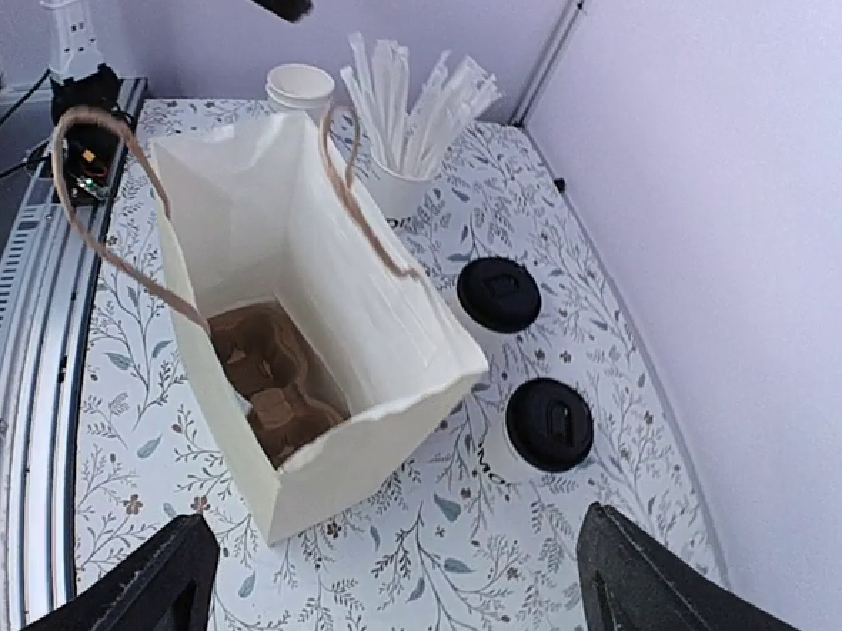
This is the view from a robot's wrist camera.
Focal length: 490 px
Right now, the cream paper bag near column 266, row 229 is 31.8 centimeters from the gripper tips.
The black lid near column 497, row 293 is located 38.5 centimeters from the end effector's fingertips.
